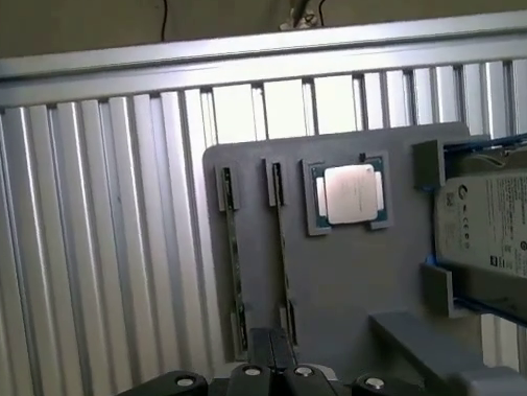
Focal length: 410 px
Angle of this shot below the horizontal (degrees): 85
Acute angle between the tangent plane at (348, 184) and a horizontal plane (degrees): 2
